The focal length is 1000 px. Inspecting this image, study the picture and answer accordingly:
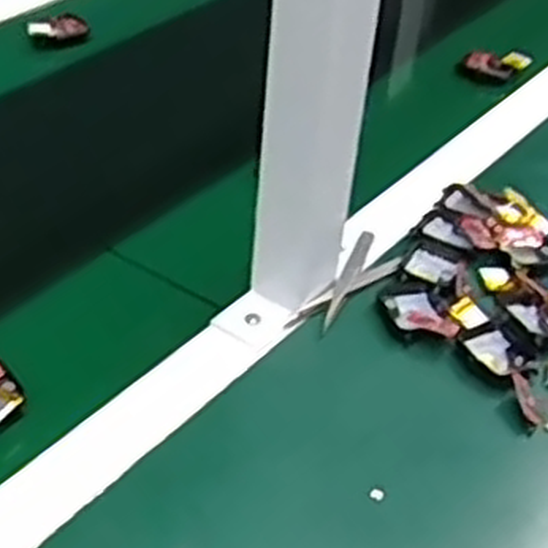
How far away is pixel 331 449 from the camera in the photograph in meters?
0.523

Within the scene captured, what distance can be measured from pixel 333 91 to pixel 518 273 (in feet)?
0.634

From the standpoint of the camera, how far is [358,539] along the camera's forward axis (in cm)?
48.2

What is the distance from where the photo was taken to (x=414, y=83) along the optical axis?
1.513m

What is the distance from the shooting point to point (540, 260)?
65.7cm

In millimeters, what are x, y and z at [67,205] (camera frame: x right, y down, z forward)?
(-174, -57, 847)

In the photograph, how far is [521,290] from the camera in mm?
625

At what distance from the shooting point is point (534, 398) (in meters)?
0.554

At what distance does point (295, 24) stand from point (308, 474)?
22.6 centimetres

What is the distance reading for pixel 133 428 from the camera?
1.752ft

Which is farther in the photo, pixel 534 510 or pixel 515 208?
pixel 515 208

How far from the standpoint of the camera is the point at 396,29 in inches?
58.61

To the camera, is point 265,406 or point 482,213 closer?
point 265,406

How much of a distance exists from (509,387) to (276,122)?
19.6 centimetres

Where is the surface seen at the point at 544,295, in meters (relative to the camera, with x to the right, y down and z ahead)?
(0.167, 0.014, 0.624)

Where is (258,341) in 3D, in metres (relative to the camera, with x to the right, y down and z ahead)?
(-0.009, 0.040, 0.586)

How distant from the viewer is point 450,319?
59.6cm

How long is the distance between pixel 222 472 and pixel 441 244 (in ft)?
0.795

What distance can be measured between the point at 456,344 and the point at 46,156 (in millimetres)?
405

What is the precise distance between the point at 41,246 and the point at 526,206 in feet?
1.366
